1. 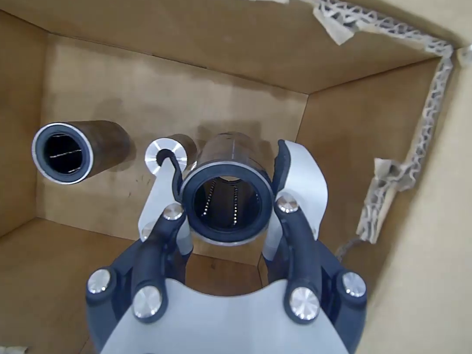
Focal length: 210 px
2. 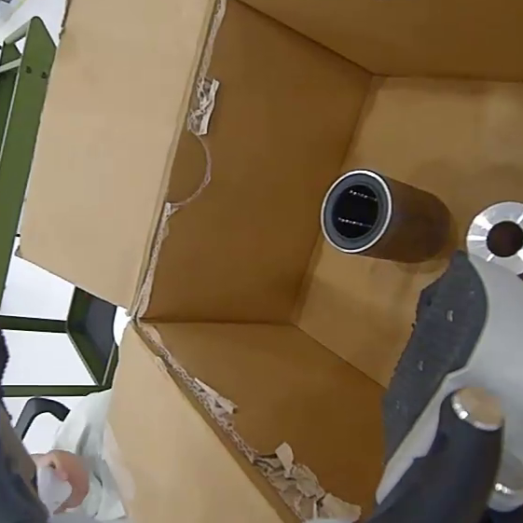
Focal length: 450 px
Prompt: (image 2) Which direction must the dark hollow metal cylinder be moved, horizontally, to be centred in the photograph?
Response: left

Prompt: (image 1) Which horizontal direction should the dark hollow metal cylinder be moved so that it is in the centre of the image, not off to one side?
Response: right

